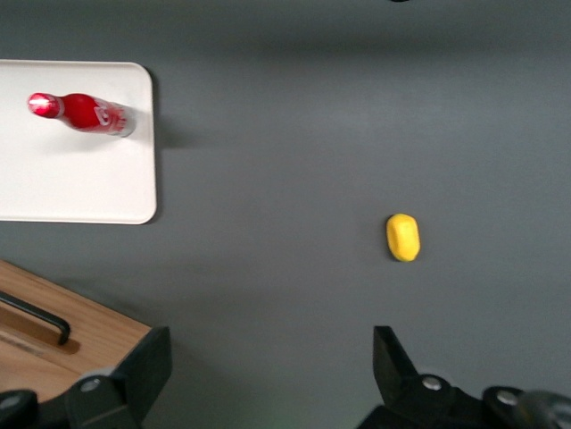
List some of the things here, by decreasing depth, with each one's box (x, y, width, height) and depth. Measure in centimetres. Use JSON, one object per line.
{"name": "white tray", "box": [0, 60, 156, 164], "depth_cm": 59.0}
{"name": "yellow oval object", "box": [386, 214, 34, 48], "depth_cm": 55.7}
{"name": "wooden drawer box", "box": [0, 261, 150, 140], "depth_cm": 45.9}
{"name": "red bottle", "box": [28, 93, 107, 44], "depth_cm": 44.1}

